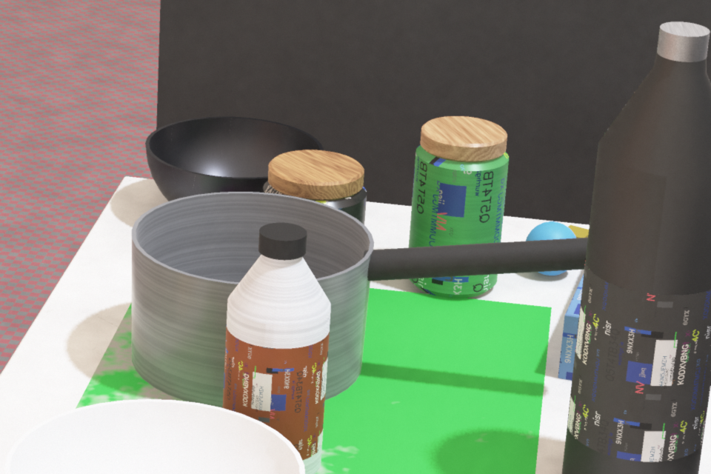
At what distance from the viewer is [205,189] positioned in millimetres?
1783

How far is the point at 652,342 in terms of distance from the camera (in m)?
1.39

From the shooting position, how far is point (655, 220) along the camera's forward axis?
136.1cm

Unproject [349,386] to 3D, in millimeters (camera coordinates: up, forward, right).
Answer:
(-105, 1583, -4)

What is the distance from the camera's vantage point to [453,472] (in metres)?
1.48

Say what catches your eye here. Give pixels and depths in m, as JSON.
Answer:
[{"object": "pot", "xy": [228, 249], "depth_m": 1.668}]

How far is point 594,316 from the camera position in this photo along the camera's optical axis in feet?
4.62

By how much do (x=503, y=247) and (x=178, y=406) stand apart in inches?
10.57

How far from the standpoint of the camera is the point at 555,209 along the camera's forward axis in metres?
2.10

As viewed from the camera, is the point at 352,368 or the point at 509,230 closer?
the point at 352,368

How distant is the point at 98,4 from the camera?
4573mm

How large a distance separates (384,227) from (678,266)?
20.56 inches

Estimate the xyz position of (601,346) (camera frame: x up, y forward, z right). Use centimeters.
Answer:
(-6.9, 140.8, 15.3)

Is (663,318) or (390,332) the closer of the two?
(663,318)

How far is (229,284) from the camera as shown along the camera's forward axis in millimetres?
1501

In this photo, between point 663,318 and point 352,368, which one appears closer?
point 663,318

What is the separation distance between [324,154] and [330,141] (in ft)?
1.18
